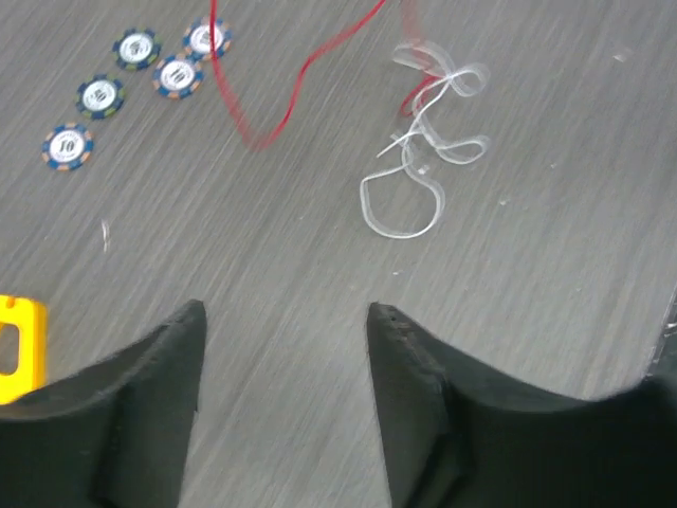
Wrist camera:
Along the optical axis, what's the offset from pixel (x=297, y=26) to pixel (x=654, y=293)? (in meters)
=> Approximately -0.051 metres.
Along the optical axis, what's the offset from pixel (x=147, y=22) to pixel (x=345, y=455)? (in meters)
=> Approximately -0.082 metres.
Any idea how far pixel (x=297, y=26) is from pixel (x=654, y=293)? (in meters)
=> Approximately 0.329 metres.
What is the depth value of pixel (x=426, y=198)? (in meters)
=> Approximately 0.337 metres.
